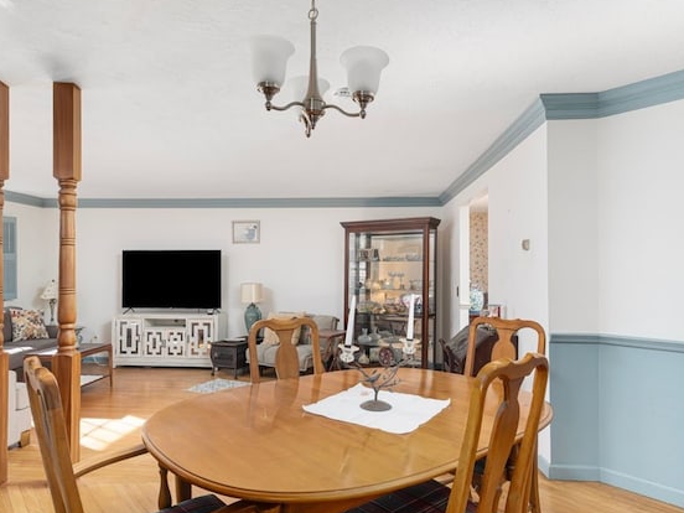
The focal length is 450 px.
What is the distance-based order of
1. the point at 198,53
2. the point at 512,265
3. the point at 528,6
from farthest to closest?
1. the point at 512,265
2. the point at 198,53
3. the point at 528,6

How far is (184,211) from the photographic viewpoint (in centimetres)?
616

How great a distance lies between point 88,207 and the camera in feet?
20.2

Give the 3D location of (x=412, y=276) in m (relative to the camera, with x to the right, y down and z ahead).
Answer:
(0.84, 0.25, 5.42)

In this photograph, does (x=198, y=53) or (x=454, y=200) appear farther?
(x=454, y=200)

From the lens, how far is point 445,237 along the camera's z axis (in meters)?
5.81

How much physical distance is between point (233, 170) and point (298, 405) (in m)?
3.25

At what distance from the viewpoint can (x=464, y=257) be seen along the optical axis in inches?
200

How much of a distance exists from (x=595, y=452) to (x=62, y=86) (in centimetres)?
365

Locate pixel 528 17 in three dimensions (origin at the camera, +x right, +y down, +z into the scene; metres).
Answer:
(0.74, -0.94, 1.79)

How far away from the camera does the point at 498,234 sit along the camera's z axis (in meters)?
3.65

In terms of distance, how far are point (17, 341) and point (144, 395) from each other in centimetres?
180

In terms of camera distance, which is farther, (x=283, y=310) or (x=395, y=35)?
(x=283, y=310)

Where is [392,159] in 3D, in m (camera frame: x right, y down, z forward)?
(0.45, -0.88, 4.08)

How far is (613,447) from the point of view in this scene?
2610mm

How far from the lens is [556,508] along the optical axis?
2352mm

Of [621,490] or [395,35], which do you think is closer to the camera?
[395,35]

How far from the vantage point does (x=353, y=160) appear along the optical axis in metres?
4.14

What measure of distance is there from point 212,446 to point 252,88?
1908mm

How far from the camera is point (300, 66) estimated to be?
221 centimetres

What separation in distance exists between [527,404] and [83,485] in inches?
101

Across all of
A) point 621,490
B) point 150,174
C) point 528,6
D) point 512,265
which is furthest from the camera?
point 150,174

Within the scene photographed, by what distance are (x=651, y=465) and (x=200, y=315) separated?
4.93 m
